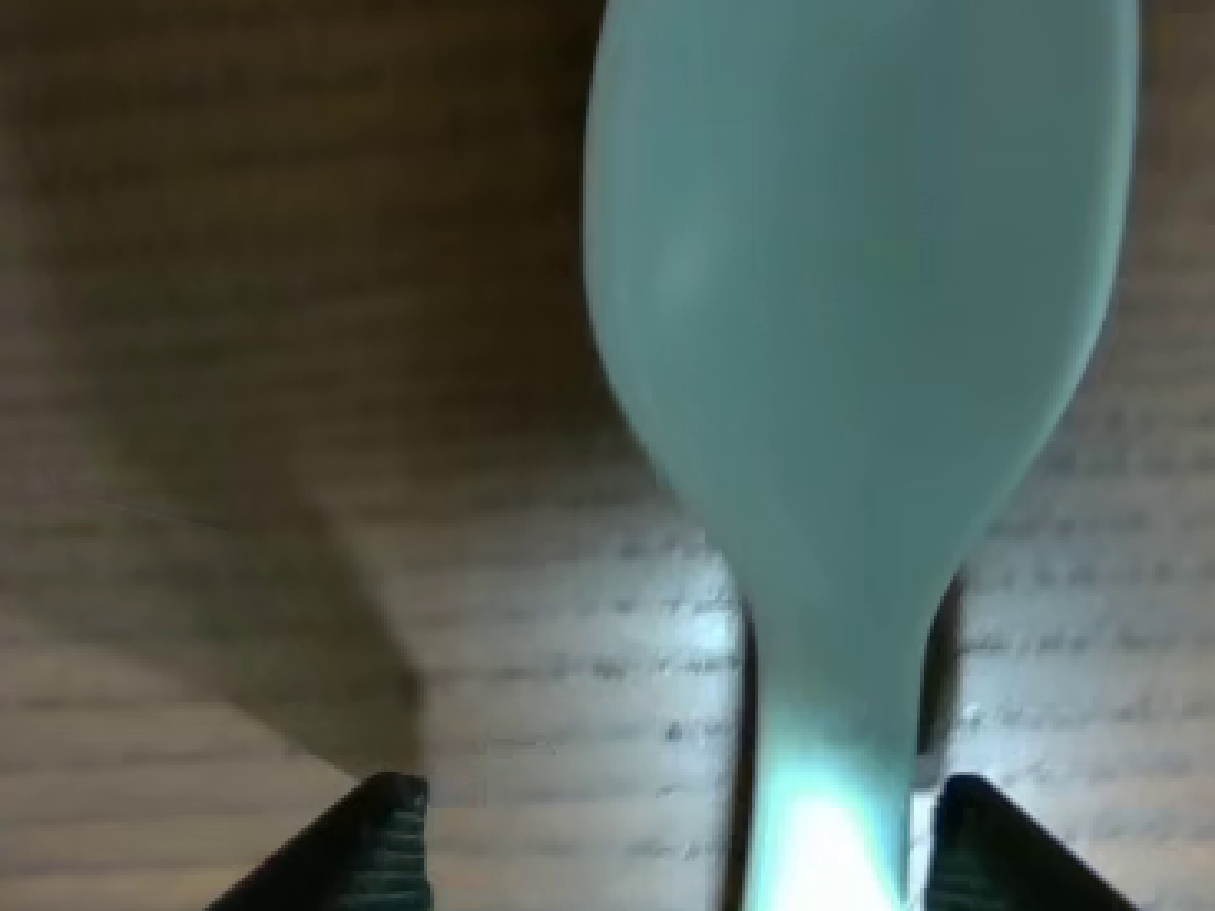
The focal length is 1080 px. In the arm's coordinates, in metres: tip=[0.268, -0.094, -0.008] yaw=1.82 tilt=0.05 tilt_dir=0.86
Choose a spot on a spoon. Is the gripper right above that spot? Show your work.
Spoon: at (869, 250)
Going straight down, the gripper lands at: (642, 783)
Gap right in the image ≈ 0.015 m
Gap up in the image ≈ 0.054 m
Image right, in the arm's axes = (cos(yaw), sin(yaw)) = (cos(1.82), sin(1.82)) = (-0.247, 0.969)
Image up, in the arm's axes = (-sin(yaw), cos(yaw)) = (-0.969, -0.247)
Move = gap right * image right + gap up * image up = 0.015 * (-0.247, 0.969) + 0.054 * (-0.969, -0.247) = (-0.056, 0.001) m
Goal = tip + move = (0.268, -0.094) + (-0.056, 0.001) = (0.212, -0.093) m
Length of the move = sqrt((-0.056)^2 + 0.001^2) = 0.056 m
Lined up (within 0.02 m)? 0.056 >= 0.02, so no
